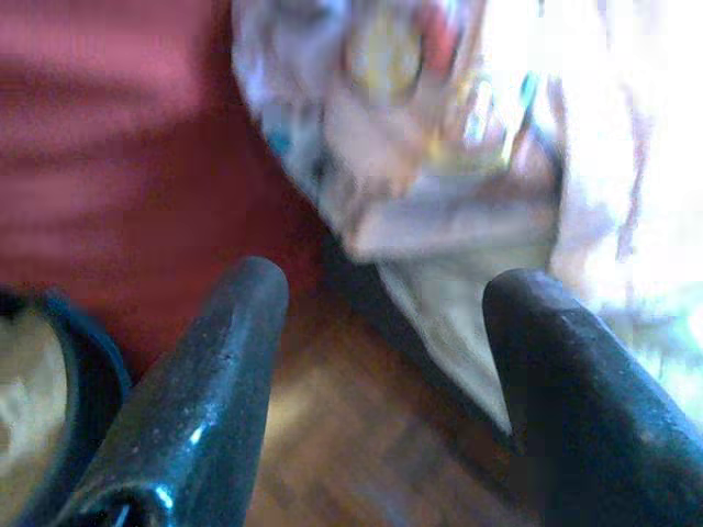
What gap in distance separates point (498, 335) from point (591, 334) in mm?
29

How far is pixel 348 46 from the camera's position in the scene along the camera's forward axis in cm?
32.4

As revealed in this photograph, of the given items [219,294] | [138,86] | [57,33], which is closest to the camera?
[219,294]

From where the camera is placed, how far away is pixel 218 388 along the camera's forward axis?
60mm

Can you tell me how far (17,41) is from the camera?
23.2 cm

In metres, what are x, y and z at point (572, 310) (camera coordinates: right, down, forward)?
(0.038, 0.008, 0.077)

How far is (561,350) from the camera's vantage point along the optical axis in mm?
71

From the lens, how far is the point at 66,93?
275 millimetres

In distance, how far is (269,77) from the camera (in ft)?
1.142

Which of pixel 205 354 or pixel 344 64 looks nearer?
pixel 205 354

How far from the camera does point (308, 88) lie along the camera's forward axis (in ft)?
1.126

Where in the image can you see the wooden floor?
(364, 440)

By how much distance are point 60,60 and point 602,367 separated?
31.4 centimetres

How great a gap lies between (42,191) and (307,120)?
208 mm

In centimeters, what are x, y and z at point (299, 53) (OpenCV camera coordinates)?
(-4.3, -16.6, 34.2)

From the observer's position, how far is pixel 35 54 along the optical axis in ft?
0.798

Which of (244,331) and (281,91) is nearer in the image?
(244,331)

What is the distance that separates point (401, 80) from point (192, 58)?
0.534 feet
